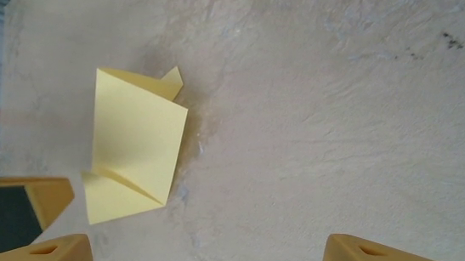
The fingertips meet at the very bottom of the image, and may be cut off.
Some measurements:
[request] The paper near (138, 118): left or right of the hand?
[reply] left
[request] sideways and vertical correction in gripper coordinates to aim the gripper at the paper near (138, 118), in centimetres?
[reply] left 6.2, then down 5.2
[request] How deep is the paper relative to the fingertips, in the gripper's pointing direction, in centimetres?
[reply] 19.9
